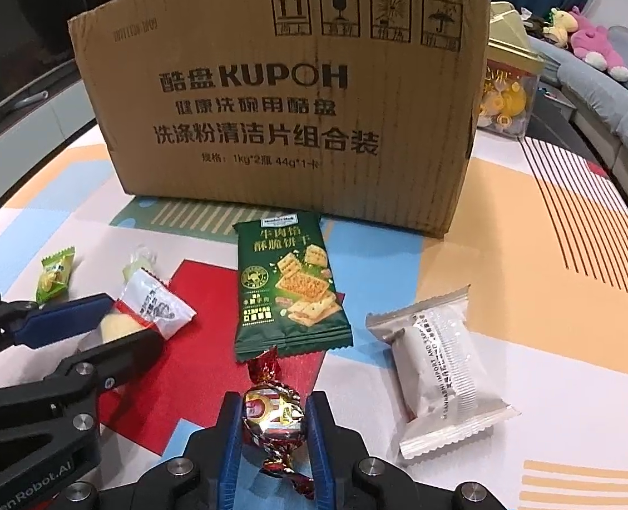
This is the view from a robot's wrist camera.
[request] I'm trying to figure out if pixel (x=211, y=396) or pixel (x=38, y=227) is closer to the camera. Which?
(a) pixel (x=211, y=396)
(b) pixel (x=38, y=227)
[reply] a
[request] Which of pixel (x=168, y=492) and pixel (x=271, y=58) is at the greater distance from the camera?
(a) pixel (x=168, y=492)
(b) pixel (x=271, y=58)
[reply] b
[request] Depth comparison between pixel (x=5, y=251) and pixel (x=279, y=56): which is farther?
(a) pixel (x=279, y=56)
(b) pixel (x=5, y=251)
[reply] b
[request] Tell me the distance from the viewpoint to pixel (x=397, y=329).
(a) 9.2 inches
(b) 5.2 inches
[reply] b
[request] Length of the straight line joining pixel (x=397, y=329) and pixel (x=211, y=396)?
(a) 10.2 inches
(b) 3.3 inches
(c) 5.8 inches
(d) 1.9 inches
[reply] b
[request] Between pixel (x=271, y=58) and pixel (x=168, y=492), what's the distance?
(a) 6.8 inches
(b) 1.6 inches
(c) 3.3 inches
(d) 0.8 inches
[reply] a
